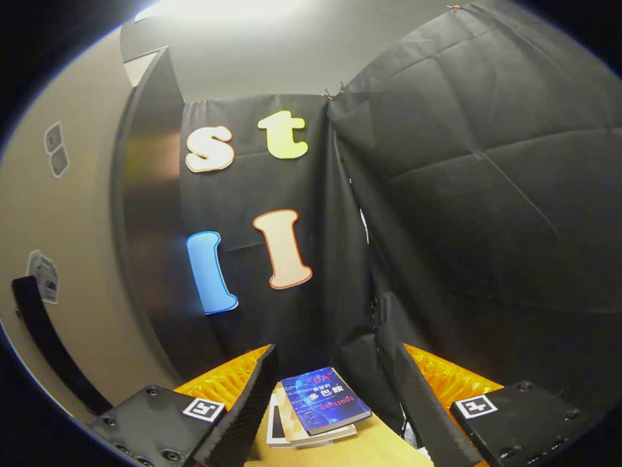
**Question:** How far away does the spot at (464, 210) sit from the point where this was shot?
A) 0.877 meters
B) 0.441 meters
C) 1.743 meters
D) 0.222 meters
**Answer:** B)

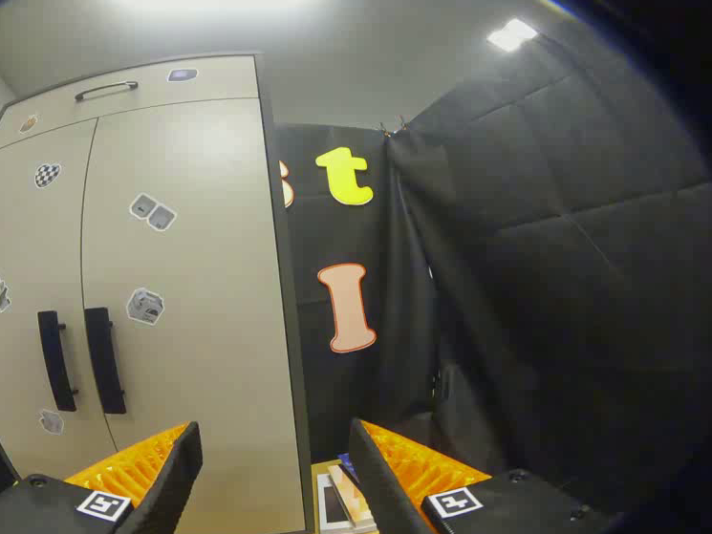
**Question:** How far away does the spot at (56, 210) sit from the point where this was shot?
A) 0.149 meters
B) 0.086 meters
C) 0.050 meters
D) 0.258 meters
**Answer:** D)

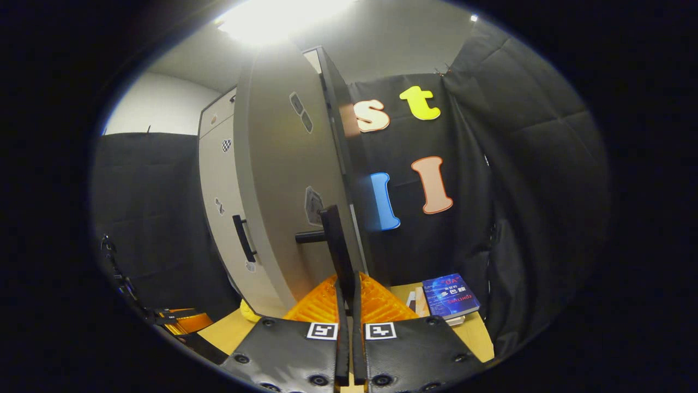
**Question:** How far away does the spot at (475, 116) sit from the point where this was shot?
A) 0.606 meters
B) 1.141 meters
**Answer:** A)

